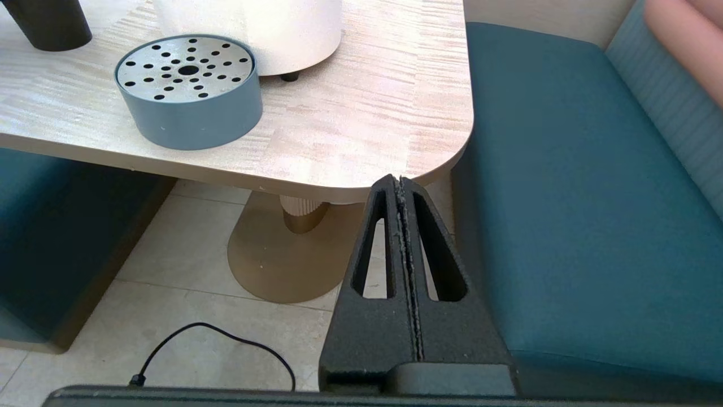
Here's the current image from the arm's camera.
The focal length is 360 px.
| the spot at x=283, y=332 ↔ the round blue-grey drip tray at x=190, y=91 distance (mm) | 797 |
| viewer distance to the spot at x=503, y=293 (mm) | 618 |
| more distant: the spot at x=615, y=182 or the round blue-grey drip tray at x=190, y=91 | spot at x=615, y=182 |
| distance from camera to the spot at x=227, y=129 (mm) | 330 |
| the spot at x=283, y=332 range from camera (mm) | 968 |
